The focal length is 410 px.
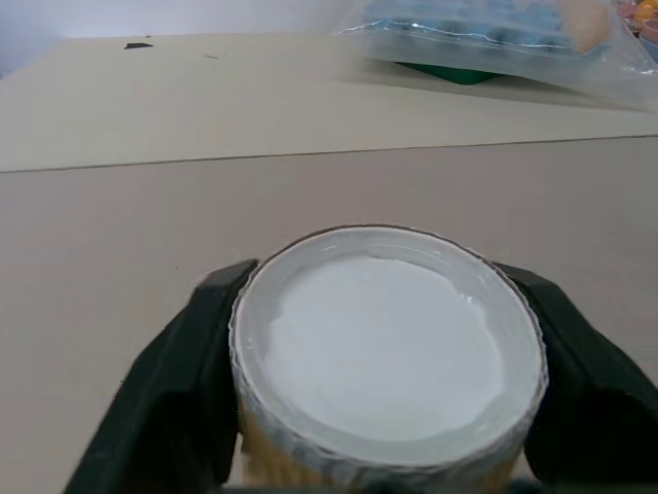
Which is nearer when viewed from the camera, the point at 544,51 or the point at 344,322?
the point at 344,322

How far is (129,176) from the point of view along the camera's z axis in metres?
0.268

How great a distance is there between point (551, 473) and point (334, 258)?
0.167 ft

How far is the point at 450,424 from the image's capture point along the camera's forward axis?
0.058 meters

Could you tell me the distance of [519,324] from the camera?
0.219 ft

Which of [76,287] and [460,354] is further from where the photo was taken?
[76,287]

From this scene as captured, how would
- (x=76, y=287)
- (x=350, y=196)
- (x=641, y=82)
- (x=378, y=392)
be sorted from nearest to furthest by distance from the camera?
(x=378, y=392)
(x=76, y=287)
(x=350, y=196)
(x=641, y=82)

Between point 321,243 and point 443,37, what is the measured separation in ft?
1.232

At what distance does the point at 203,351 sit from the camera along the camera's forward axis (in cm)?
6.2

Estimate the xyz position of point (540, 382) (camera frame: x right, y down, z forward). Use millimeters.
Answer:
(32, 21, 61)

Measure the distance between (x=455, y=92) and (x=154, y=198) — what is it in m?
0.304

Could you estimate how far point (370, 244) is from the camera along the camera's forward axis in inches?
3.14

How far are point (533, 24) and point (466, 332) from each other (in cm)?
41.7

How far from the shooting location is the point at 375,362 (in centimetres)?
6.5

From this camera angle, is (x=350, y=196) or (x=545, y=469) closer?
(x=545, y=469)

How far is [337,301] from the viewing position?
0.072 m

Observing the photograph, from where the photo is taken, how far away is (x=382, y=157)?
28.7 centimetres

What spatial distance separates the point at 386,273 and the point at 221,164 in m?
0.229

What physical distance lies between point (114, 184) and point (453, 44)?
321mm

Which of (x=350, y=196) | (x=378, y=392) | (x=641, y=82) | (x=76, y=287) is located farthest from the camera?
(x=641, y=82)

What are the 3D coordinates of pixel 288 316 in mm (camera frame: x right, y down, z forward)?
(-7, 12, 69)

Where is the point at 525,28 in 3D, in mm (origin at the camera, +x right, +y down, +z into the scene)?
(183, -202, 370)

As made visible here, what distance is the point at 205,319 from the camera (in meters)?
0.068
